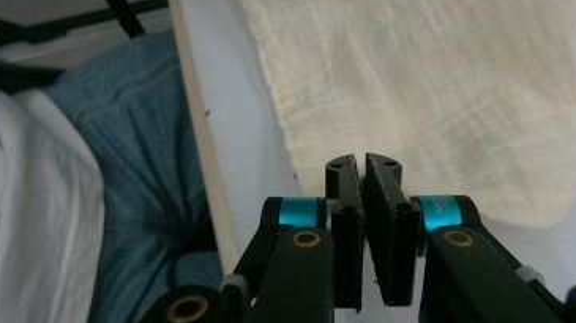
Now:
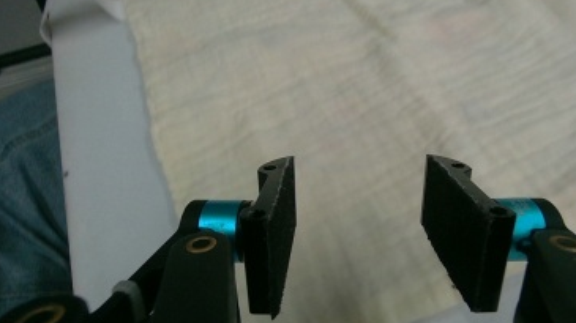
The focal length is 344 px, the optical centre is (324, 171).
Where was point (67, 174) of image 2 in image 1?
[208, 113]
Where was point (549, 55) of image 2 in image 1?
out of view
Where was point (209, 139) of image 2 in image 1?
[344, 92]
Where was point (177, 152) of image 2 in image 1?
[314, 101]
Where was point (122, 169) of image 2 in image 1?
[261, 113]
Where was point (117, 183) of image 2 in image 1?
[258, 125]
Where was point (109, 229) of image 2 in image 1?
[255, 166]
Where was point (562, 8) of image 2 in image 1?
out of view
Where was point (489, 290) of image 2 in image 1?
on the gripper
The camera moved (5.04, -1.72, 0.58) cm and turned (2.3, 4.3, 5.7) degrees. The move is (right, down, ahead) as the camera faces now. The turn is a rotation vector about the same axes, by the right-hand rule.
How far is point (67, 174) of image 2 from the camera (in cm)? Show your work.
In image 1: (208, 113)
Lens distortion: small
With the camera's turn undone = (208, 113) rotated by (-2.3, -4.3, -5.7) degrees = (175, 139)
Disparity in x = 175 - 67 = 108 px
Pixels from centre = 175 - 324 = -149 px
Depth = (focal length * move right - pixels from centre * move ahead) / disparity = (344 * 5.04 - (-149) * 0.58) / 108 = (1733.76 - (-86.42)) / 108 = 1820.18 / 108 = 16.9 cm
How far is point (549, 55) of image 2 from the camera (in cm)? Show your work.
In image 1: out of view, so can't triangulate
Depth by eye: about 18.3 cm
